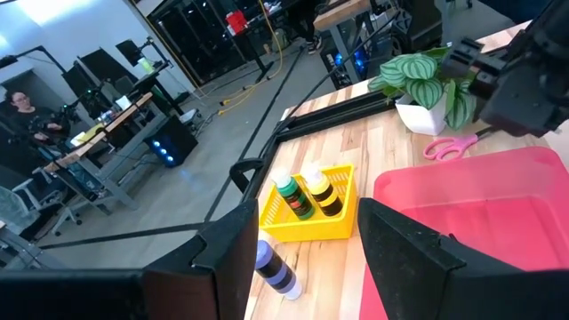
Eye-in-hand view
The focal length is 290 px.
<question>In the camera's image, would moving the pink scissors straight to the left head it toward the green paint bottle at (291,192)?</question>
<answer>Yes</answer>
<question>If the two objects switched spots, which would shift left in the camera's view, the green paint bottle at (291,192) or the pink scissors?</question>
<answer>The pink scissors</answer>
